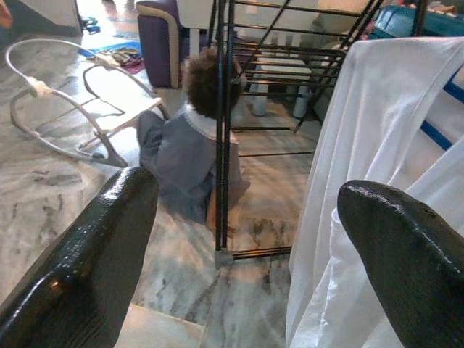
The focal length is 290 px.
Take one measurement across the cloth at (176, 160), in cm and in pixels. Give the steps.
Actual size ~ 36.5 cm
Edges: (176, 114), (176, 213)
Size in pixels = 213 - 114 = 99 px
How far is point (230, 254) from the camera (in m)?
0.90
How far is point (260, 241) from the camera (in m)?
1.03
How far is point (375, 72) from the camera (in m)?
0.39
